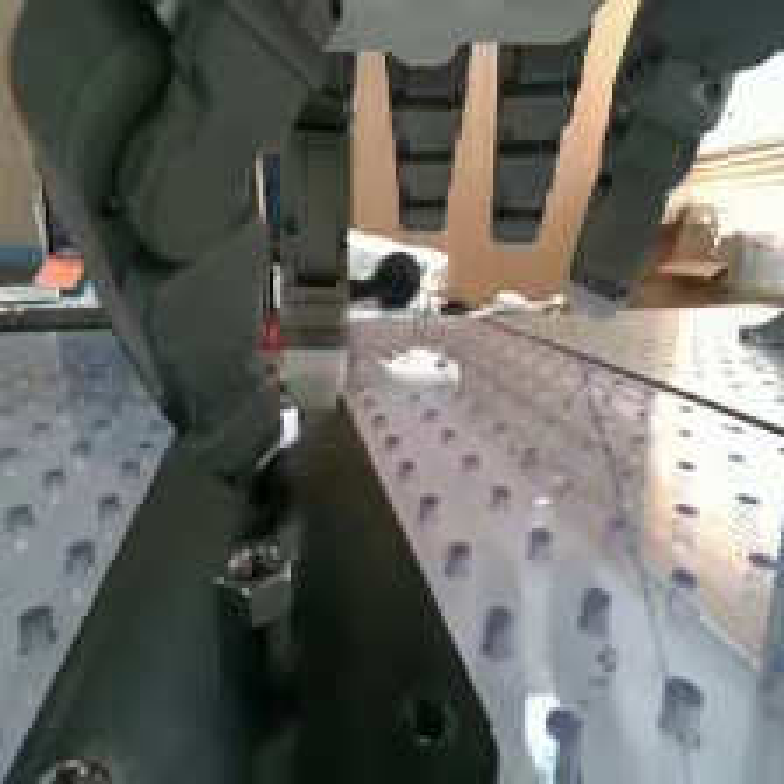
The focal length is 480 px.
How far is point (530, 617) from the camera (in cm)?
10.5
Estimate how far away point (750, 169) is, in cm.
264.8
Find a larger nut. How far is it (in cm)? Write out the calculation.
Location: (257, 582)
Edges: (218, 584), (288, 584)
Size in pixels = 288 − 218 = 70 px
Physical size ≈ 1.1 cm
Distance = focal length × physical size / size in pixels = 480 × 1.1 / 70 = 7.5 cm
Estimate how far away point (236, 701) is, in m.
0.077
